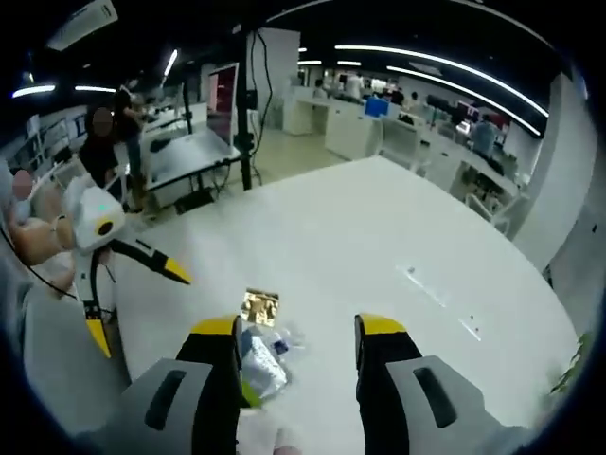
distance from camera to the surface at (423, 373)	2 inches
camera depth of the surface at (284, 370)	10 inches
the surface at (309, 187) camera range	25 inches
